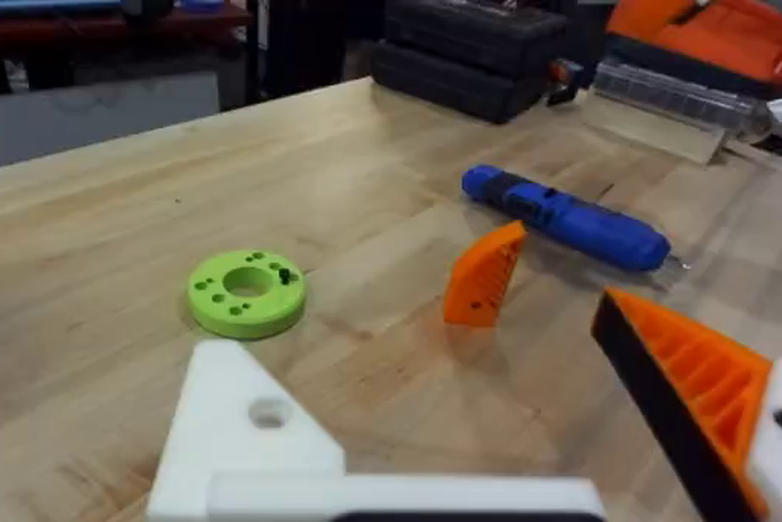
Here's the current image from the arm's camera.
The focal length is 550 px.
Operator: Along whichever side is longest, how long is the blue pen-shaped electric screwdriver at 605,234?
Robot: It's about 204 millimetres long.
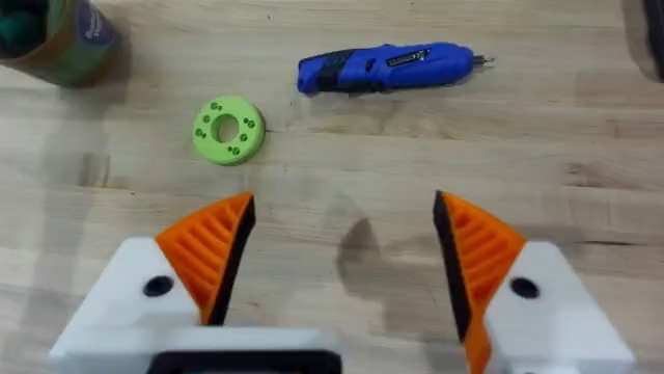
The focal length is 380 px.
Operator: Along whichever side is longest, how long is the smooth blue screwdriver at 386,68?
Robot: It's about 227 millimetres long.
